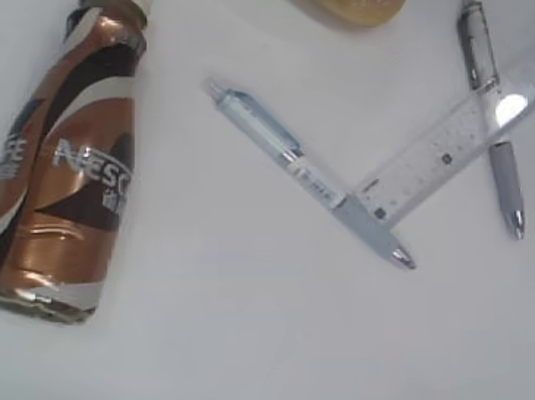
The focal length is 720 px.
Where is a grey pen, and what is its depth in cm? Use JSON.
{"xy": [245, 113], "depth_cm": 37.3}
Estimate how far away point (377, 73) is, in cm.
40.5
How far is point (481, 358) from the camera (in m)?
0.404
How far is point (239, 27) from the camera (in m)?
0.386
